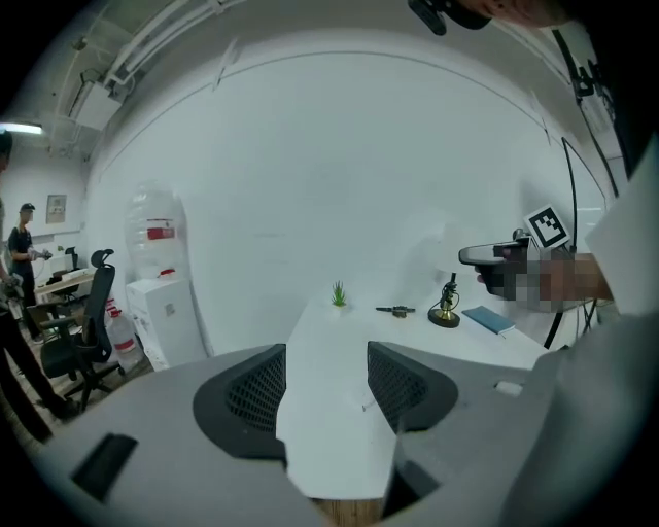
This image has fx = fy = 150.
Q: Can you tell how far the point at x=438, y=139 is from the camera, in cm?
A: Roughly 51.3 cm.
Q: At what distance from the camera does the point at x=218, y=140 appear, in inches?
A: 23.4 in.
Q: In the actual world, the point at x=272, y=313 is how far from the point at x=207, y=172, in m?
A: Just about 0.815 m.
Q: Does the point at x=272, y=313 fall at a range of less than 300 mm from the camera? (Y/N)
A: N.
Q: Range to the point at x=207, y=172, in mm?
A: 626 mm or so.
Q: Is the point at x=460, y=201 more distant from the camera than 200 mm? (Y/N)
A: Y.
